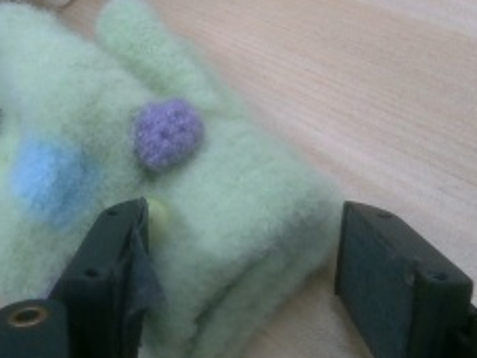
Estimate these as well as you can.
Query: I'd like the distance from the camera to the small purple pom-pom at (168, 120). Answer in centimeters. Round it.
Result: 9 cm.
